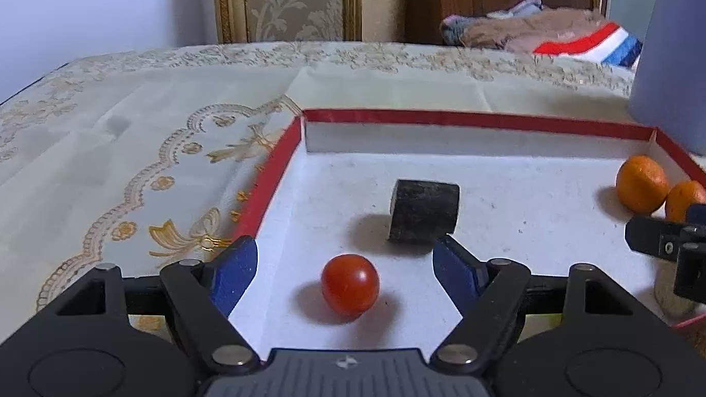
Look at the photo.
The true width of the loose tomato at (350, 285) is 0.03 meters.
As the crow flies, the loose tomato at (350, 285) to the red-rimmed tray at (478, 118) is 0.17 meters.
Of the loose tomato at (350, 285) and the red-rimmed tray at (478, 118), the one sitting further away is the red-rimmed tray.
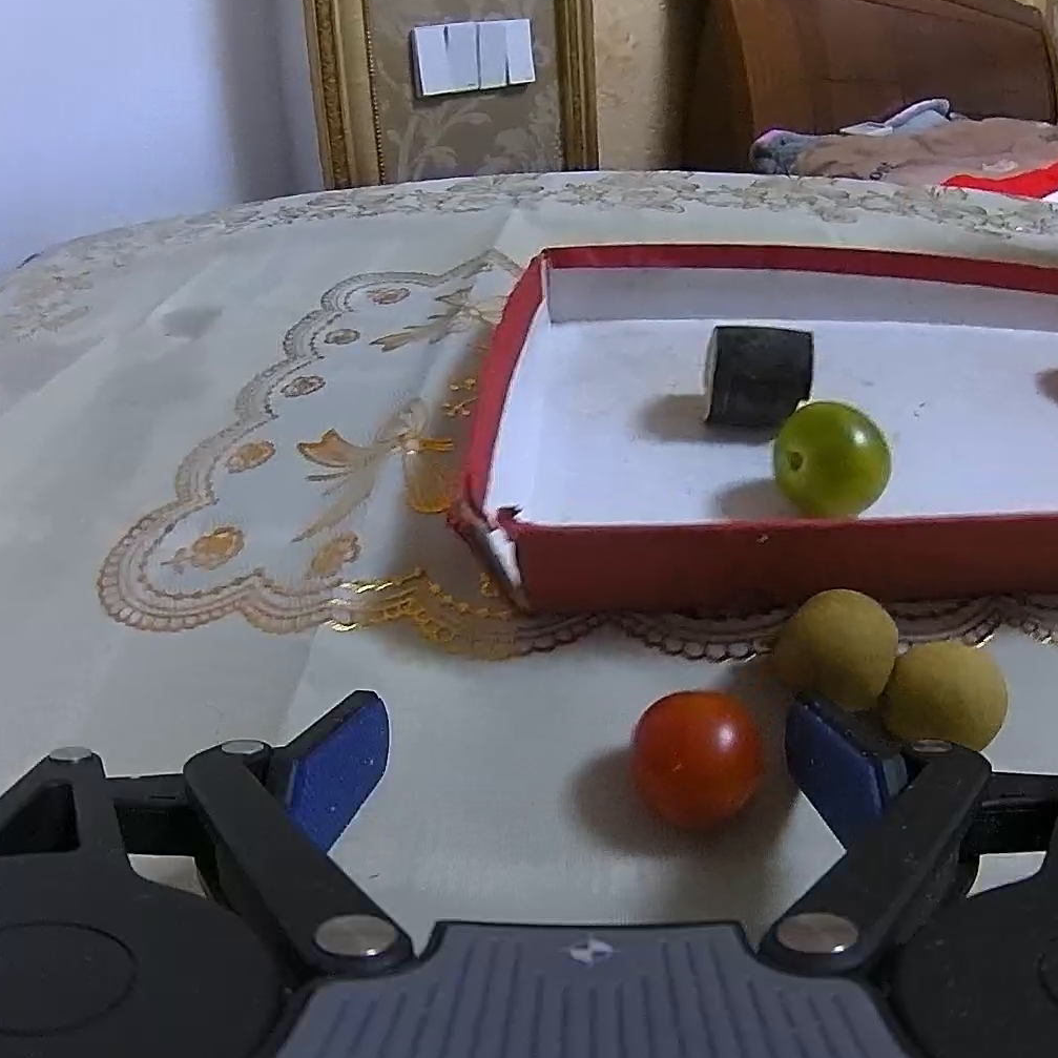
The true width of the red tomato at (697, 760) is 0.03 meters.
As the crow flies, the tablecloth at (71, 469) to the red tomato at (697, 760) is 0.27 meters.
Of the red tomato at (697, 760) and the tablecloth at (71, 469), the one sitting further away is the tablecloth.
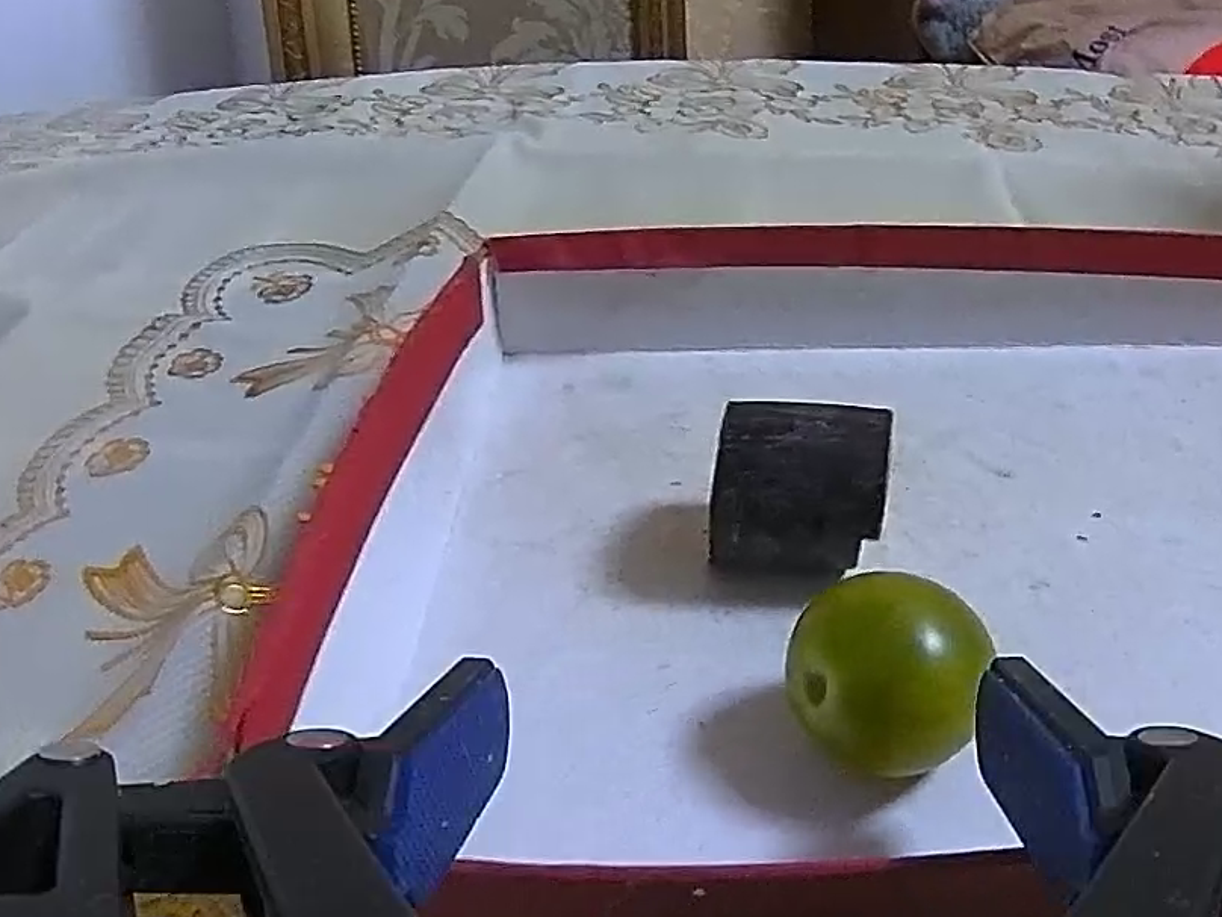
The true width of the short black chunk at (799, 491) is 0.03 meters.
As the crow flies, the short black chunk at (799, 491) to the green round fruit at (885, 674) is 0.05 meters.
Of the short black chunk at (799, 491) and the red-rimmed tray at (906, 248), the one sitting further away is the red-rimmed tray.
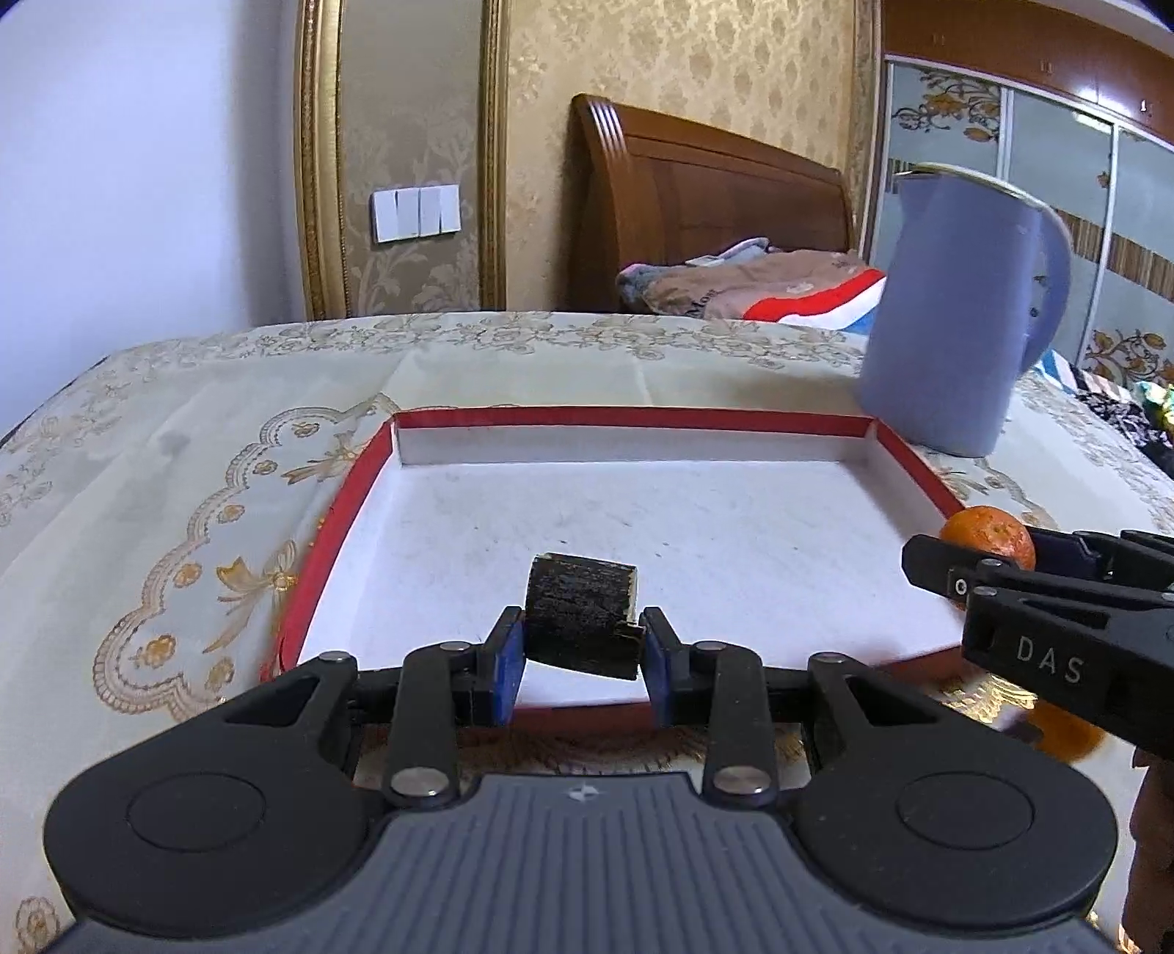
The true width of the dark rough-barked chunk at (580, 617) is 0.03 meters.
